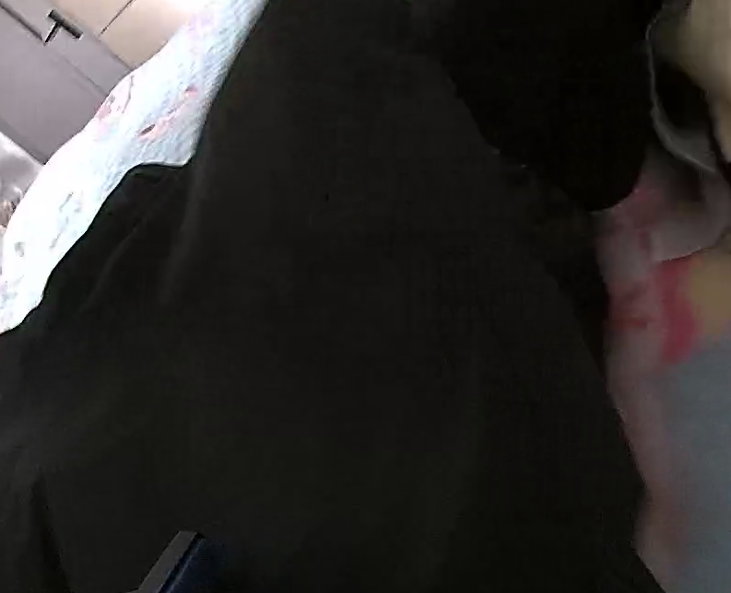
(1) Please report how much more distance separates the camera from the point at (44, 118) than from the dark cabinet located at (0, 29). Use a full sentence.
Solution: The camera's distance to the point at (44, 118) is greater than its distance to the dark cabinet located at (0, 29) by 0.4 m.
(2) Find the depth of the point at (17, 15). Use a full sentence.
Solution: From where the picture was taken, the point at (17, 15) is about 2.2 m away.
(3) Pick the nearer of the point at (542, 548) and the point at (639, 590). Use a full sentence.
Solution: Checking the point at (542, 548) against the point at (639, 590), the one with less depth is the point at (639, 590).
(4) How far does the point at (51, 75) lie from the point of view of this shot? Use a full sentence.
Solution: The z-distance from the camera to the point at (51, 75) is 2.4 m.
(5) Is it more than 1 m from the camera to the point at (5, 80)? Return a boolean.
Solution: true
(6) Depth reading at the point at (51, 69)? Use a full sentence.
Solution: The point at (51, 69) appears at a camera distance of 2.4 m.
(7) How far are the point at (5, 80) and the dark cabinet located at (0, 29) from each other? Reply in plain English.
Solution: Straight-line distance, the point at (5, 80) to the dark cabinet located at (0, 29): 0.3 m.
